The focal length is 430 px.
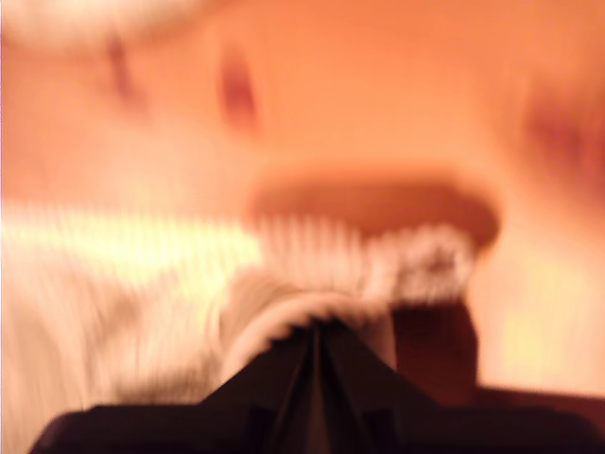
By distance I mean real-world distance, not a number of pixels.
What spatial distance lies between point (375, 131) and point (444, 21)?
0.045 meters

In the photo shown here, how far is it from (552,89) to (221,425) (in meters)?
0.143

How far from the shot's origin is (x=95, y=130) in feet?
0.672

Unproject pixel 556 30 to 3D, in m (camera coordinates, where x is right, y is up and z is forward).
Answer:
(0.081, 0.064, 0.141)

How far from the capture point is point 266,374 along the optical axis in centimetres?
8.9

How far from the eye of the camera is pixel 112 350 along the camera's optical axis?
7.62 inches

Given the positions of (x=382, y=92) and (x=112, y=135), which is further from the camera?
(x=112, y=135)

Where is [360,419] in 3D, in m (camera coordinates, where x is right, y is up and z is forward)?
(0.009, -0.033, 0.073)

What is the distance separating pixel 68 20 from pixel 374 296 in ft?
0.661

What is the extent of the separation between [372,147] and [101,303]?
14.0cm

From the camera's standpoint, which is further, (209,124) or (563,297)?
(209,124)

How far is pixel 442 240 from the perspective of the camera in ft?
0.482

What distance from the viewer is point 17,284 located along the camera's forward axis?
21.4 cm

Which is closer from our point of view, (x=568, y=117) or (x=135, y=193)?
(x=568, y=117)

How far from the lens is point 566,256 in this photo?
13.6cm

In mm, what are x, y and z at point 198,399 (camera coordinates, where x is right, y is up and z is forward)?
(-44, -70, 176)

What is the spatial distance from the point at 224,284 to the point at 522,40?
13.9 centimetres

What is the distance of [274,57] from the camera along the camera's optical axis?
6.89 inches

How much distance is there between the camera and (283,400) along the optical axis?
80 millimetres

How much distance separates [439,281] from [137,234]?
130mm

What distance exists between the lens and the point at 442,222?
0.149 m
